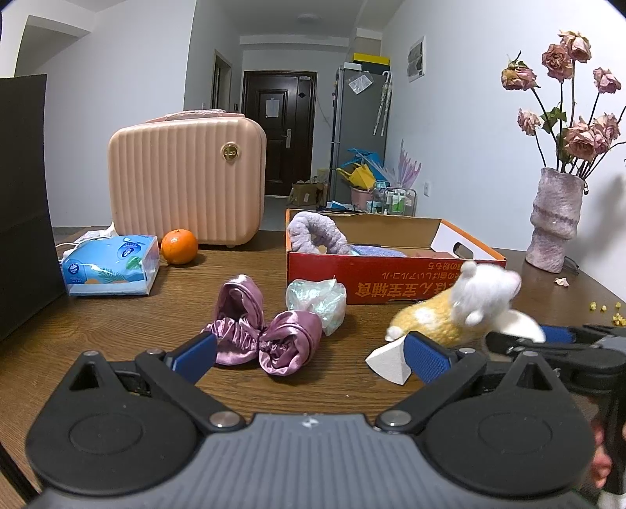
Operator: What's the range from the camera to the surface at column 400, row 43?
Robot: about 2.1 m
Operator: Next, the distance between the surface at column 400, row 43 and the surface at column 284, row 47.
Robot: about 2.3 m
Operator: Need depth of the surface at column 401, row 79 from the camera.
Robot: about 2.2 m
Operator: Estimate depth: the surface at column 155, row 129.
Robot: about 0.4 m
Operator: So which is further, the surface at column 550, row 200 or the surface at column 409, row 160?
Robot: the surface at column 409, row 160
